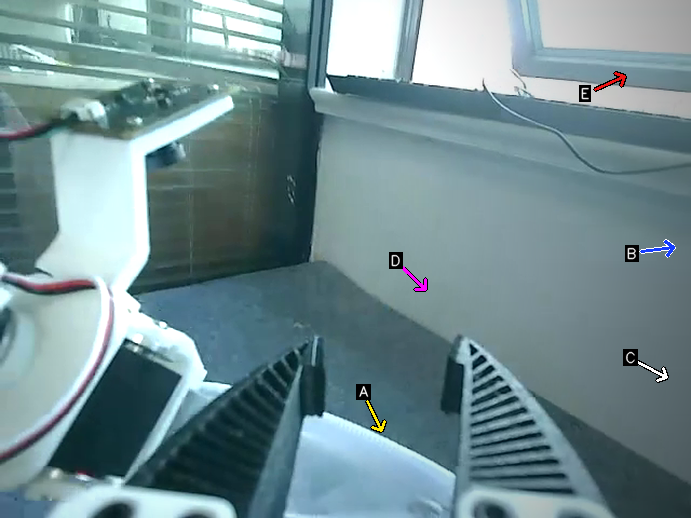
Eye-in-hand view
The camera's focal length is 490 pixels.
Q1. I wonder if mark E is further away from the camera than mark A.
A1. Yes

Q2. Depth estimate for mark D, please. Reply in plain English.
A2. Approximately 0.609 m.

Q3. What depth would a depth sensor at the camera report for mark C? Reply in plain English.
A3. 0.410 m from the camera.

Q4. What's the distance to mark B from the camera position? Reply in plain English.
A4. Maybe 0.390 m.

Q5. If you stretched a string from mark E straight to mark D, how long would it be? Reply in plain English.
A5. I get 0.420 m.

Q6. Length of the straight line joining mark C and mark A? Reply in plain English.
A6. That's roughly 0.246 m.

